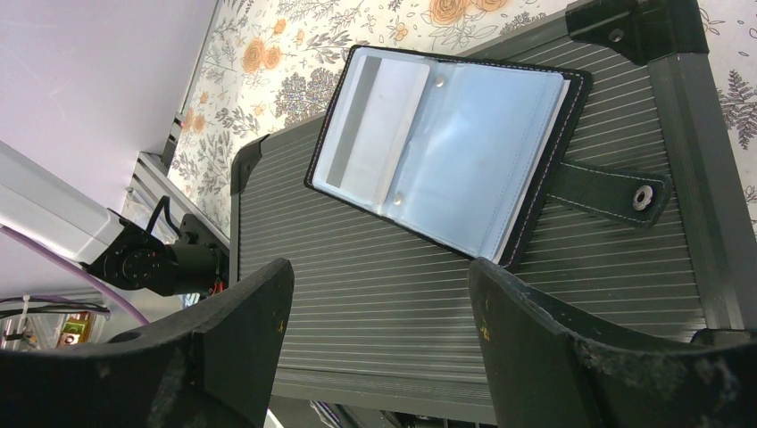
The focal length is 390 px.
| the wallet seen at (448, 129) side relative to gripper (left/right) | right |
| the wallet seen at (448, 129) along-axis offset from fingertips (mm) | 90 |
